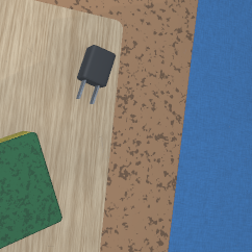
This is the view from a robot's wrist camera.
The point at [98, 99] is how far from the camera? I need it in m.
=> 0.322
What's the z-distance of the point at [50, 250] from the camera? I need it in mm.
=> 305
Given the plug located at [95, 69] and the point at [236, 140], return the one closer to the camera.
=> plug located at [95, 69]
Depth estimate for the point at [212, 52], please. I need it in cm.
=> 120.7
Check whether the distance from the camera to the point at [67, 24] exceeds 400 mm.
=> no
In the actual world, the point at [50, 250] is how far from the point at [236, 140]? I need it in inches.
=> 40.8
